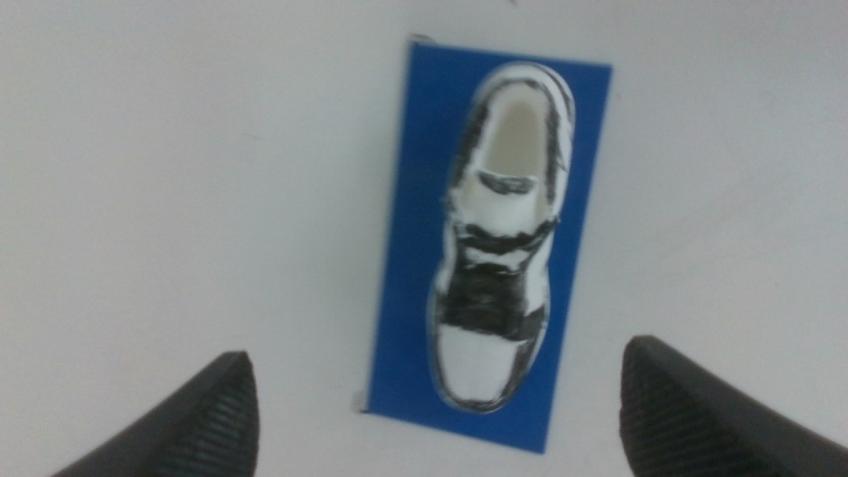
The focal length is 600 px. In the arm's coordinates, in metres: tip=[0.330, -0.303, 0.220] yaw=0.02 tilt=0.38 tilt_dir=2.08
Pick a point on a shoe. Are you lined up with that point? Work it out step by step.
Shoe: at (490, 300)
Going straight down, the gripper lands at: (497, 301)
Gap right in the picture ≈ -0.003 m
Gap up in the picture ≈ 0.001 m
Picture right, in the arm's axes = (cos(yaw), sin(yaw)) = (cos(0.02), sin(0.02)) = (1.000, 0.020)
Picture up, in the arm's axes = (-sin(yaw), cos(yaw)) = (-0.020, 1.000)
Move = gap right * picture right + gap up * picture up = -0.003 * (1.000, 0.020) + 0.001 * (-0.020, 1.000) = (-0.003, 0.001) m
Target = tip + move = (0.330, -0.303) + (-0.003, 0.001) = (0.327, -0.302) m
Length of the move = sqrt((-0.003)^2 + 0.001^2) = 0.003 m
Lined up (within 0.02 m)? 0.003 < 0.02, so yes
